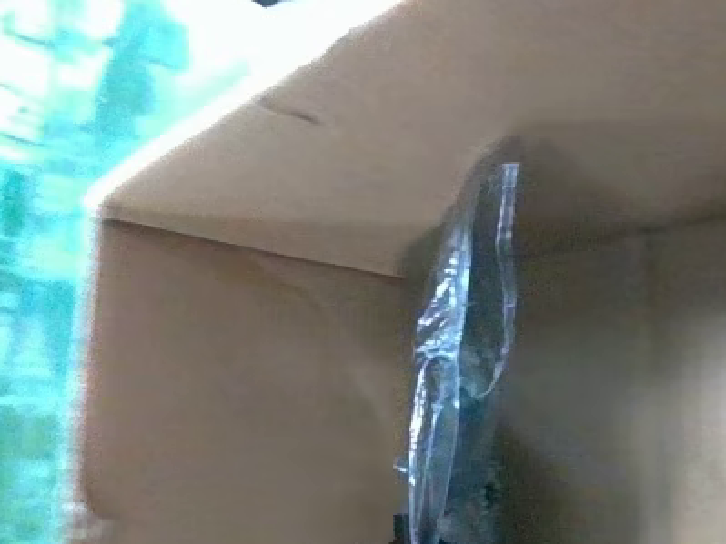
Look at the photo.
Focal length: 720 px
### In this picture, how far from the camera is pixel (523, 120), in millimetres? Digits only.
175

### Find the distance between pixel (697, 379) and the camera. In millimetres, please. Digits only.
230

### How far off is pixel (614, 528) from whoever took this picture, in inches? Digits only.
9.6

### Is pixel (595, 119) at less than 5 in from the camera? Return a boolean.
false

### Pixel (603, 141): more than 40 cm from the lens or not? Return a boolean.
false

